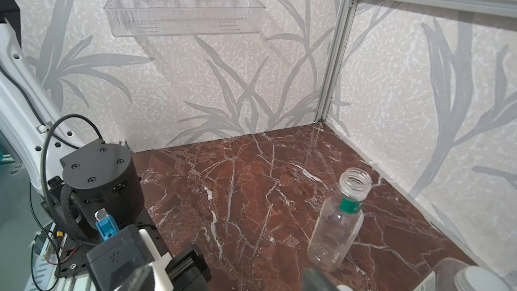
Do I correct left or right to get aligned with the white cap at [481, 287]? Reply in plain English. Relative to my fingers, the white cap at [481, 287] is on my right.
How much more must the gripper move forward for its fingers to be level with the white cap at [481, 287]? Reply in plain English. In the pointing direction, the distance still to close between the jaws and the white cap at [481, 287] is 9.8 centimetres.
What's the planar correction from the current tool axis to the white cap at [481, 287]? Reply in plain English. To center the white cap at [481, 287] on the tool axis, the gripper moves 28.3 centimetres to the right and 15.0 centimetres down.
